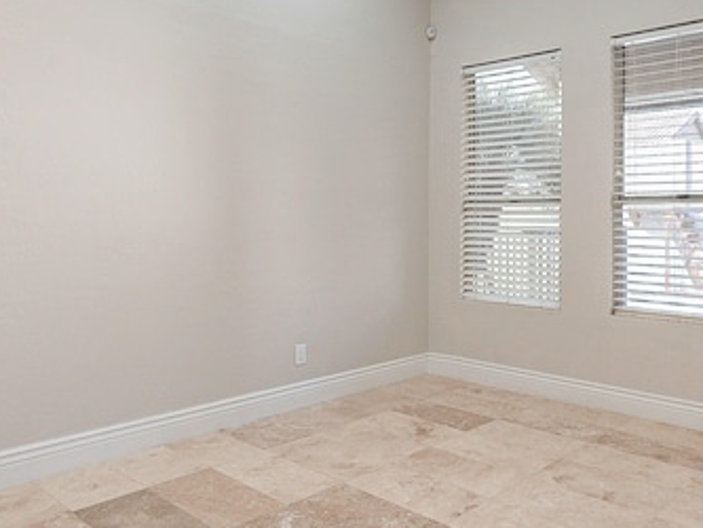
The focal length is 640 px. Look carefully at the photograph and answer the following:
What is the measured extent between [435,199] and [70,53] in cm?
279

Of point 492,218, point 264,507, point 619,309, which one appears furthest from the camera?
point 492,218

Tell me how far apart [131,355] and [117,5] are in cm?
184

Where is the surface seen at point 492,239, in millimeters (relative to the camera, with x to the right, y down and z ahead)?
(1088, -189, 4784)

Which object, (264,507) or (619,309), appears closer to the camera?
(264,507)

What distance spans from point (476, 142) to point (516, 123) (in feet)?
1.31

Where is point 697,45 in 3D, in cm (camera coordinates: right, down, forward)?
(208, -131, 355)

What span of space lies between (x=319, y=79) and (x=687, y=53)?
2.35m

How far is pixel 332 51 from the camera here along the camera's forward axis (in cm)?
439

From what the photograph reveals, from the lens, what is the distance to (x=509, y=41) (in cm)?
448

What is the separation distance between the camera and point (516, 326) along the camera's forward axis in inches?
181

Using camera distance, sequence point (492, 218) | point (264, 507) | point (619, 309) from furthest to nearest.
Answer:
point (492, 218) > point (619, 309) > point (264, 507)

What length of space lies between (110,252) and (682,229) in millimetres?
3247

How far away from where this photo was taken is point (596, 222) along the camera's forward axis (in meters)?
4.06

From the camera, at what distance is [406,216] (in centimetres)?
498

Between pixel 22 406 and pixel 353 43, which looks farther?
pixel 353 43

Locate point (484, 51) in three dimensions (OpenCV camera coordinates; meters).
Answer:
(1.01, -1.60, 4.65)

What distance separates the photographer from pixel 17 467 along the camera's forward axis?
3.27 meters

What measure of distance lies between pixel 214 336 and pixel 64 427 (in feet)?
2.88

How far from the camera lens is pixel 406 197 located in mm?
4967

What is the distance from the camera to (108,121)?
3.45m

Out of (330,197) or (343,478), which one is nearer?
(343,478)

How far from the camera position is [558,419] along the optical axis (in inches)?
155
